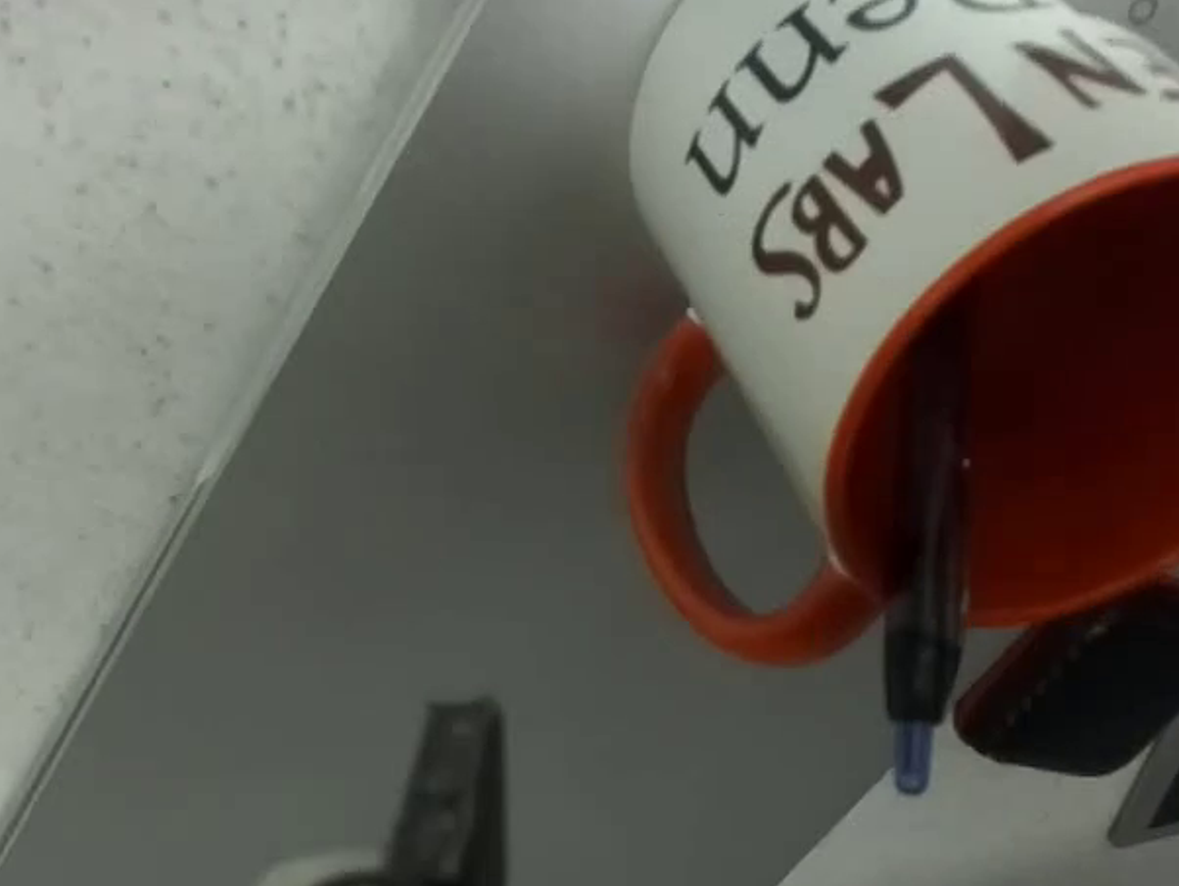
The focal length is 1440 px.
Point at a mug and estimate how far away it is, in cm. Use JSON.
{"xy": [921, 146], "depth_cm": 19.3}
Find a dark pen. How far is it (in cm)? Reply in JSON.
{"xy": [921, 626], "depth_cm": 21.0}
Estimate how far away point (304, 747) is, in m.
0.353
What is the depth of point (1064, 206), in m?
0.176
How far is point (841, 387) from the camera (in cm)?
19.3
